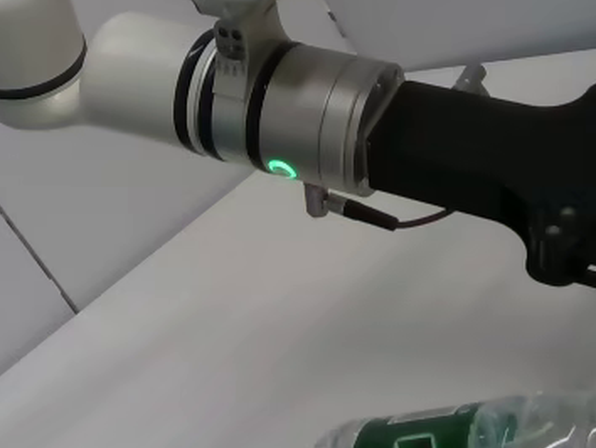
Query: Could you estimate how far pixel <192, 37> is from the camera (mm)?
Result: 456 mm
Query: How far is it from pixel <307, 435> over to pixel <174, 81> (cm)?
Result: 22.7 cm
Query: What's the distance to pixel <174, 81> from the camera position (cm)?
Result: 44.7 cm
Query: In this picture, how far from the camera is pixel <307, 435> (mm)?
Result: 572 mm
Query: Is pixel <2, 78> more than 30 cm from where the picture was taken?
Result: yes
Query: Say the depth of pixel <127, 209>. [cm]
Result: 99.7 cm
